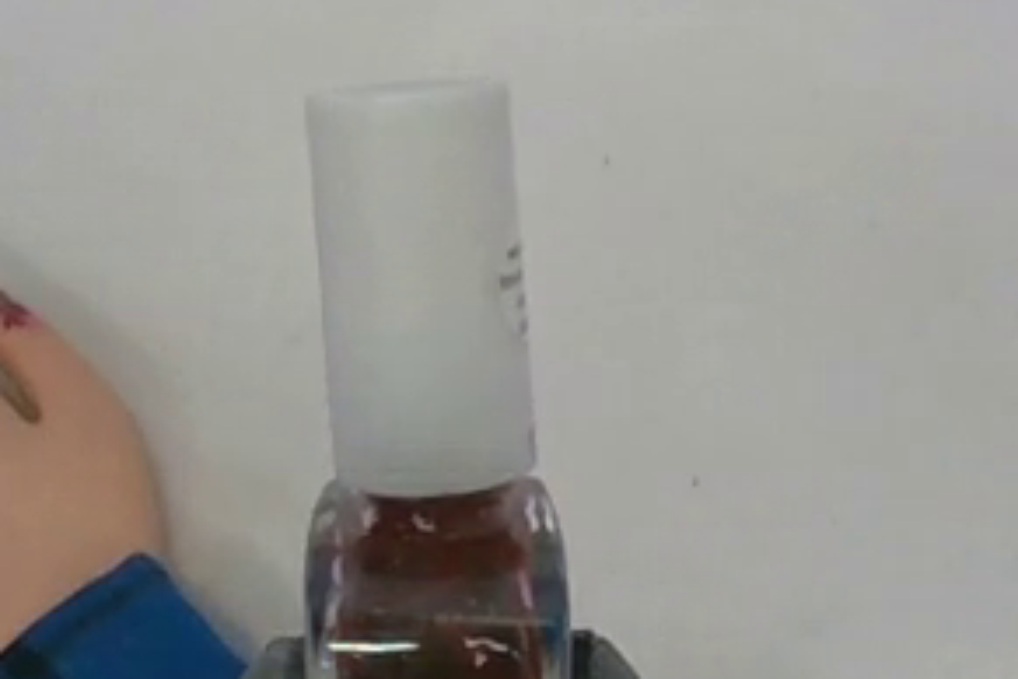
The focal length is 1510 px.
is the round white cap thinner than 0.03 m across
Yes
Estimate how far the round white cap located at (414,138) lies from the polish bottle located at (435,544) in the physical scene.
0.030 m
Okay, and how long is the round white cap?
0.030 m
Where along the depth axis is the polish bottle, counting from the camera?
0.115 m
